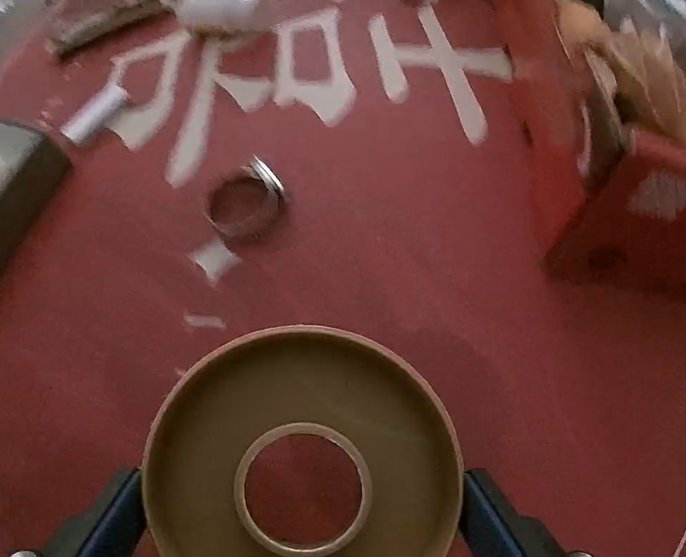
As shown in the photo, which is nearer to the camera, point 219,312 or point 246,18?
point 219,312

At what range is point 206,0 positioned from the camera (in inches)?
10.35

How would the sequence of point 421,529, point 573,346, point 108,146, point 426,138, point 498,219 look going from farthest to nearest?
1. point 108,146
2. point 426,138
3. point 498,219
4. point 573,346
5. point 421,529

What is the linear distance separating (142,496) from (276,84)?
24.3 cm

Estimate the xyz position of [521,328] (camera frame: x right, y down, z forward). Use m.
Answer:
(0.079, 0.020, 0.181)

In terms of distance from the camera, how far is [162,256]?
20.8 cm

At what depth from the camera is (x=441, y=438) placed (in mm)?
105

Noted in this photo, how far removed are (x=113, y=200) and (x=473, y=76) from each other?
23.2 centimetres

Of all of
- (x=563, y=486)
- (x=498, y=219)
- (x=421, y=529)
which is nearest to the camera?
(x=421, y=529)

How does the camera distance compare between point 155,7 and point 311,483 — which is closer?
point 311,483

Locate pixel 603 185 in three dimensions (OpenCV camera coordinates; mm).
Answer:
(89, -35, 130)

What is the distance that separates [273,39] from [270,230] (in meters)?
0.168

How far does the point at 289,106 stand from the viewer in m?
0.246

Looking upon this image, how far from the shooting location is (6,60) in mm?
353

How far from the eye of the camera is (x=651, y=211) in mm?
132

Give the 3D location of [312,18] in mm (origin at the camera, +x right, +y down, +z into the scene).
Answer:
(-18, -199, 290)

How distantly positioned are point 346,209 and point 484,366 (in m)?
0.097

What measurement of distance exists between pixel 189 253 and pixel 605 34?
0.896 ft

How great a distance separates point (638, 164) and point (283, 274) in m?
0.152

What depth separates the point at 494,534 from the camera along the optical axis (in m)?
0.082

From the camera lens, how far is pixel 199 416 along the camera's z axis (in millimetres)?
104

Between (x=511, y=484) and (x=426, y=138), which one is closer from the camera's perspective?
(x=511, y=484)

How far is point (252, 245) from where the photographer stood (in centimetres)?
20.6
